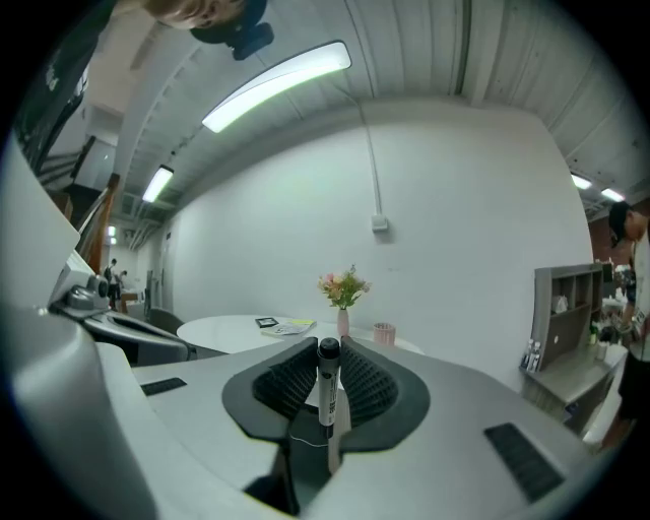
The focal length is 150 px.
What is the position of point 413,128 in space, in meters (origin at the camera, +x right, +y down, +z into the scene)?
(0.656, -1.003, 0.857)

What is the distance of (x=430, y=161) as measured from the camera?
80.2cm

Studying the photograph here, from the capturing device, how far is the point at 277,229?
1163 mm

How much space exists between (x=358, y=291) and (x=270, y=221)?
0.88m

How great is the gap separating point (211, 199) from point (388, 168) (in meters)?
2.07

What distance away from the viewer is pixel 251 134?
1442mm

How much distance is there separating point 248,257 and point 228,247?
0.35 m

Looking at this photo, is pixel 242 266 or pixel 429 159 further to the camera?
pixel 242 266

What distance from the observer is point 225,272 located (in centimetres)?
135.3

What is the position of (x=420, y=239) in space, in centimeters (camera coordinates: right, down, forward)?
(53.3, -12.3, 79.3)

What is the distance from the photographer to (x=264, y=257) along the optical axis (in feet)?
3.87

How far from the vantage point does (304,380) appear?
0.08 metres

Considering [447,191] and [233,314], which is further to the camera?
[233,314]

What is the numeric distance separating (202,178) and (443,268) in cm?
324.4

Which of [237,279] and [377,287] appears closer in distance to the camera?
[377,287]

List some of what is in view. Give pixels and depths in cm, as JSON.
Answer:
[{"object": "marker", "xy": [327, 390], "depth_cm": 10.1}]

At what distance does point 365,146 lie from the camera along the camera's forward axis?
38.53 inches

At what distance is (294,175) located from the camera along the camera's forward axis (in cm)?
117.6
